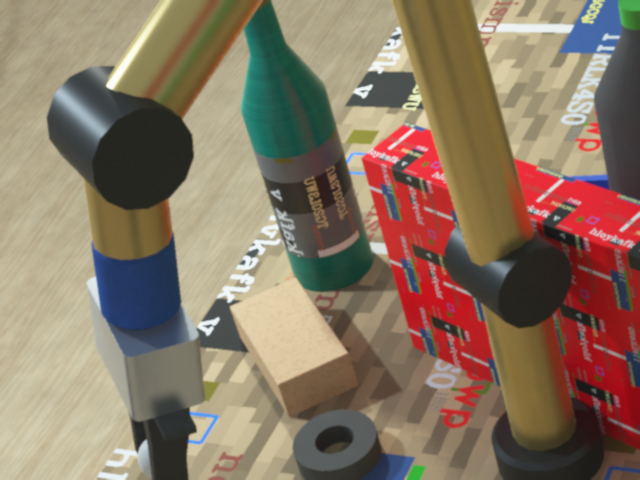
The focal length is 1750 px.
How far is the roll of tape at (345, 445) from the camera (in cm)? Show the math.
Physical size ≈ 7.1 cm
Opposite edges: (293, 445), (380, 445)
Apparent size = 380 − 293 = 87 px
Depth = focal length × physical size / apparent size = 1750 × 7.1 / 87 = 142.8 cm
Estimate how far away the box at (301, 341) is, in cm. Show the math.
Physical size ≈ 6.9 cm
Opposite edges: (259, 367), (328, 325)
Apparent size = √((328 − 259)² + (367 − 325)²) = 81 px
Depth = focal length × physical size / apparent size = 1750 × 6.9 / 81 = 149.1 cm
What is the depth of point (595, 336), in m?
1.286
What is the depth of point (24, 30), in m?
3.537
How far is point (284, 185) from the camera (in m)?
1.515
